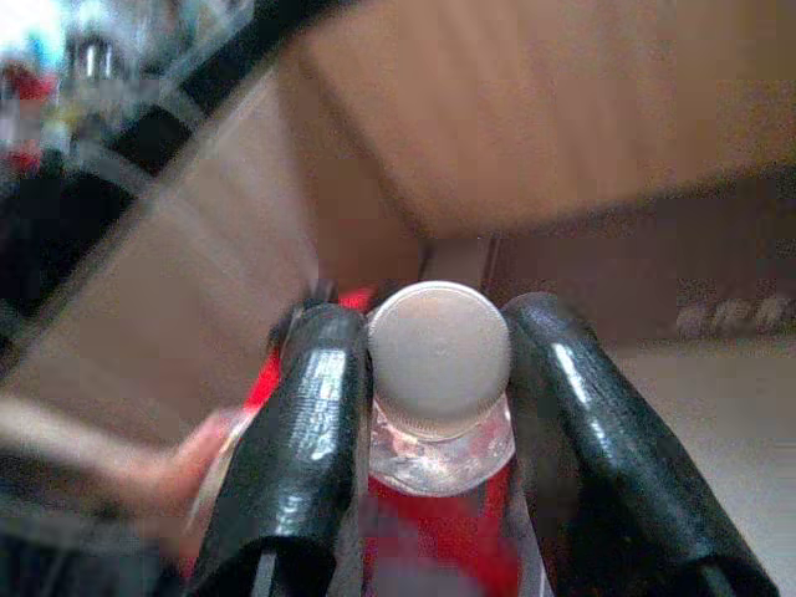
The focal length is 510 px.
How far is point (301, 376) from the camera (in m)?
0.070
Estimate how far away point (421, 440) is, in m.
0.102
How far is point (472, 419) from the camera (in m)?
0.089
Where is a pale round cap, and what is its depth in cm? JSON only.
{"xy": [440, 348], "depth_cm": 9.1}
